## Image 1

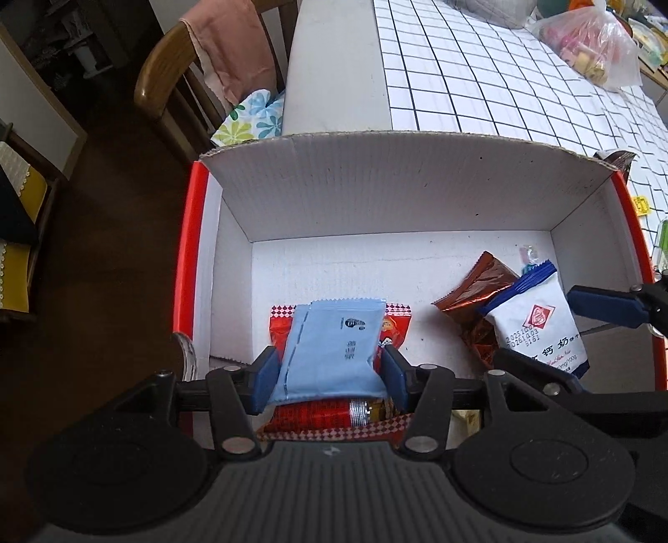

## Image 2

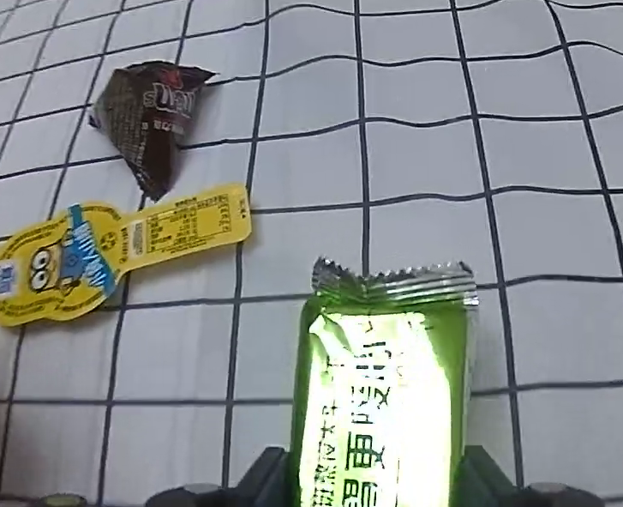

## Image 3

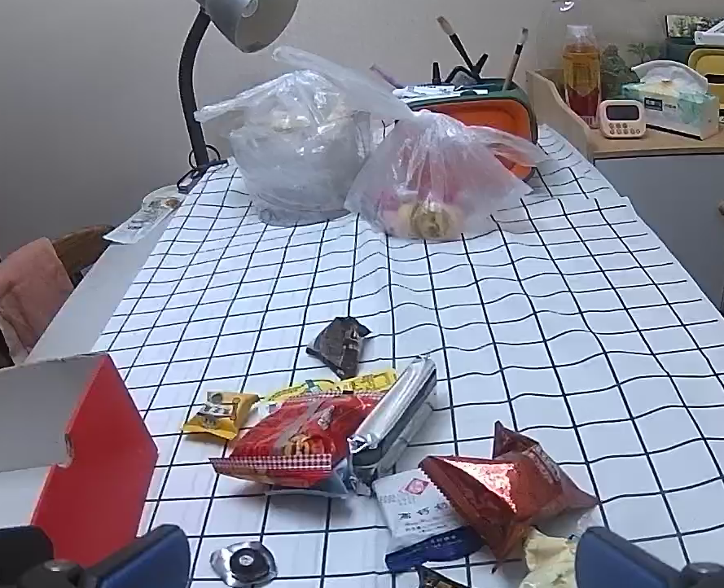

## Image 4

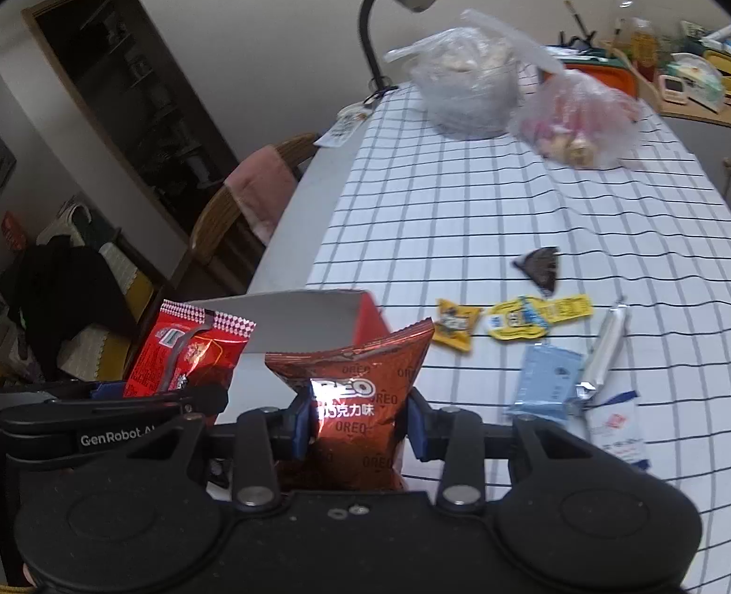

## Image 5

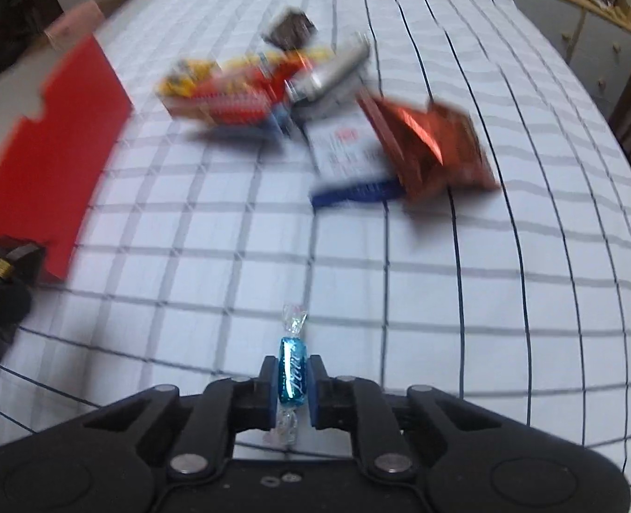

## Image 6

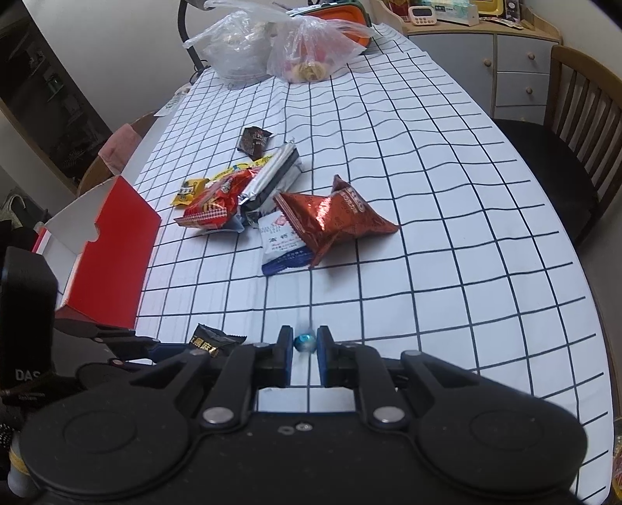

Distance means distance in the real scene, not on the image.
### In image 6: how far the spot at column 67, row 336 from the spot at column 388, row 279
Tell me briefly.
Just about 277 mm.

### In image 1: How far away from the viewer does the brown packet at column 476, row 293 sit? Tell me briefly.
193 mm or so.

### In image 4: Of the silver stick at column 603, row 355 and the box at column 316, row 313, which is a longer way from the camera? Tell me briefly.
My answer is the box.

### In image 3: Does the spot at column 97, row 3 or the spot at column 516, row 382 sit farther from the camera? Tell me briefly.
Probably the spot at column 97, row 3.

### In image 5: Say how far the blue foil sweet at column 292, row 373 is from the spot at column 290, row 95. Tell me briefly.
Around 187 mm.

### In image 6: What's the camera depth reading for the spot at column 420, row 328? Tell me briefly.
225 mm.

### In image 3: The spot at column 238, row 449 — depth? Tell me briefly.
Estimated at 418 mm.

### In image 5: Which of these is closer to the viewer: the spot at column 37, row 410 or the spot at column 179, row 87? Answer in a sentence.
The spot at column 37, row 410 is closer to the camera.

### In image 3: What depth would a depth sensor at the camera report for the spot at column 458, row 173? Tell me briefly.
I'd estimate 707 mm.

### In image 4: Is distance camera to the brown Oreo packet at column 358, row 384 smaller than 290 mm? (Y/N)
Y.

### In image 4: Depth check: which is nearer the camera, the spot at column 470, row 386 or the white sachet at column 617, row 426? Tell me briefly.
I'd say the white sachet at column 617, row 426.

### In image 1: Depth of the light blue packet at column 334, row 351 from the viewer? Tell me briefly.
Around 143 mm.

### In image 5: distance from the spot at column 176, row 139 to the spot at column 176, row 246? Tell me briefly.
~115 mm

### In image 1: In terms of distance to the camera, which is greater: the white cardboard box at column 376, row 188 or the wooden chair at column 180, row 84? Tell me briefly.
The wooden chair, it's more distant.

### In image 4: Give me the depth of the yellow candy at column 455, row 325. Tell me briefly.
Looks like 349 mm.

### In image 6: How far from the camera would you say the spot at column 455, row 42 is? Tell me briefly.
550 mm from the camera.

